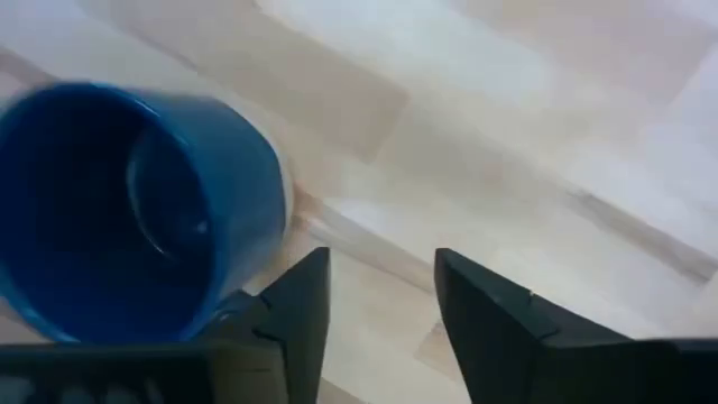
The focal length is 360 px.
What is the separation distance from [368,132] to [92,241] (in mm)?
151

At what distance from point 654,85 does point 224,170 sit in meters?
0.20

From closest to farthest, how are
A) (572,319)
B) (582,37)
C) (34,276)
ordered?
1. (572,319)
2. (34,276)
3. (582,37)

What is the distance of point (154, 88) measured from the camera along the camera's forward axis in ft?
0.69

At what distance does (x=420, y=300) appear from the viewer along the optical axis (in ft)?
0.70

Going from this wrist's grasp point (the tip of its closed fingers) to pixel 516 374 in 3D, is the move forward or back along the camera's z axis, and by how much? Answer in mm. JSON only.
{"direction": "back", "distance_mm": 45}

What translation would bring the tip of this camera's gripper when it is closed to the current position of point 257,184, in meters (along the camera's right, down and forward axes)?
(-0.057, -0.026, 0.061)

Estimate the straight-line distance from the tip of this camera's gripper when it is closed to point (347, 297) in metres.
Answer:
0.12

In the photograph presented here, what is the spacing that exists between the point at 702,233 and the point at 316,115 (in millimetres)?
209

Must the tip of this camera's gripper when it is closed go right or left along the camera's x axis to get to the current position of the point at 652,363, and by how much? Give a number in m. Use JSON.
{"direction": "right", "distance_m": 0.020}

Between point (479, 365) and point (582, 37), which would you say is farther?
point (582, 37)

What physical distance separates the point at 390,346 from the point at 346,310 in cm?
3.5

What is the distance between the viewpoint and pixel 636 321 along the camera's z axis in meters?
0.20

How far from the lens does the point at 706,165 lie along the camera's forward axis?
0.586 feet

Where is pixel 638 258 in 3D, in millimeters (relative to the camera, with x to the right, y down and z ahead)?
(149, 31, 191)

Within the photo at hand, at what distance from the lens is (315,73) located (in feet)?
0.65

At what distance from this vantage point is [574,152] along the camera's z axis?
0.19 meters

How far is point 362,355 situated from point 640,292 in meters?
0.16

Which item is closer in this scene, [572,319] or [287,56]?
[572,319]

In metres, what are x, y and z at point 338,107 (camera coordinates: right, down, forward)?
(-0.010, -0.051, 0.199)

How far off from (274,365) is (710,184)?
229mm

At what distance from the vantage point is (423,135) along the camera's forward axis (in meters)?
0.20

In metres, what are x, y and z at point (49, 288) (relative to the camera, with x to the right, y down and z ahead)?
(-0.128, 0.037, 0.151)

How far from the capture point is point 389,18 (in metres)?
0.19

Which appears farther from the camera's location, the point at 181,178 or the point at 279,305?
the point at 181,178

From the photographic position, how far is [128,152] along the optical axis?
0.20 meters

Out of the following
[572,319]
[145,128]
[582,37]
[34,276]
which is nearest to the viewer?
[572,319]
